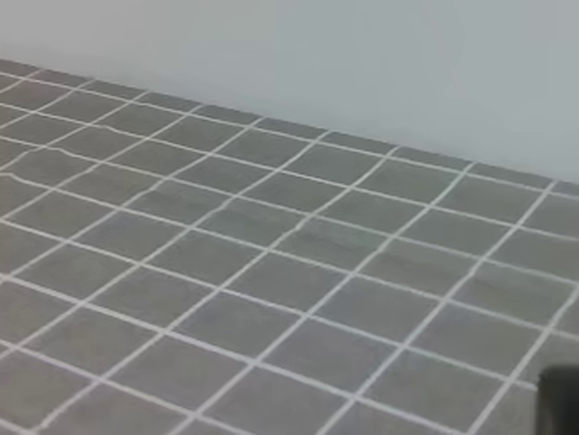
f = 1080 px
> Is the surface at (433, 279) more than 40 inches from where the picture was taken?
no
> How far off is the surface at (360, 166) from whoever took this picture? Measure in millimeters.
about 604 millimeters
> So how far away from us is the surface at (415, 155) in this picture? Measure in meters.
about 0.612 meters
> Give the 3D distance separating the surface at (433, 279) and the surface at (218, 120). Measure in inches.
about 9.1 inches
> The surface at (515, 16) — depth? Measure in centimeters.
about 55.4 centimeters
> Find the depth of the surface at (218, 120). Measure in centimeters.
about 67.4 centimeters
